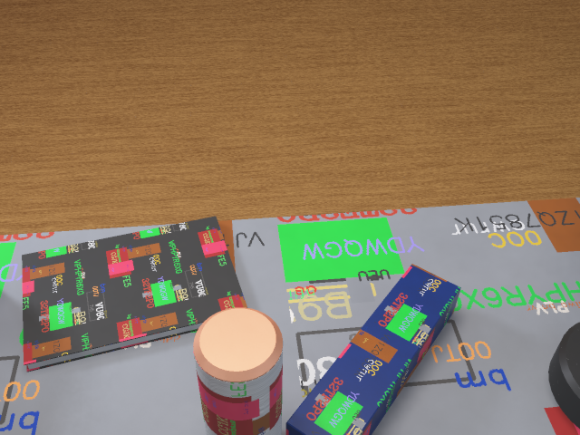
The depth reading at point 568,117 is 209.9 cm.
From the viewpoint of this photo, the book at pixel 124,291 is 55.4 cm away.
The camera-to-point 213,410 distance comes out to 38.3 cm.
